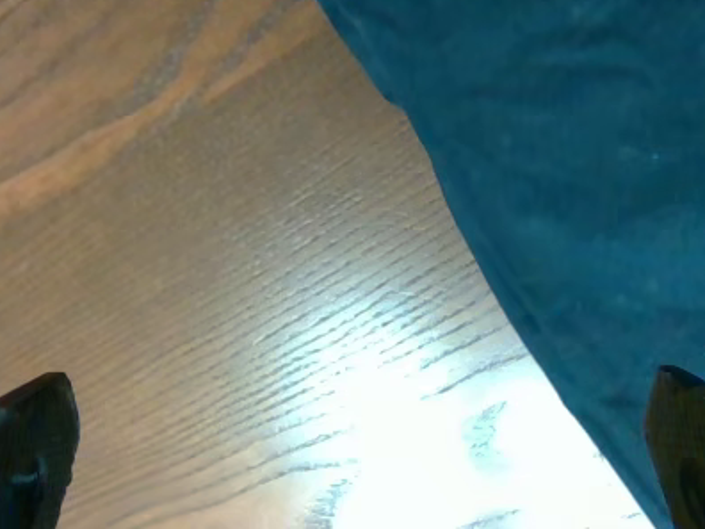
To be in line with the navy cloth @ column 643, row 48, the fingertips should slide 109 mm right.
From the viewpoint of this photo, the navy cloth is 220 mm away.
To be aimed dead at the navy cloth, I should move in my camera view up.
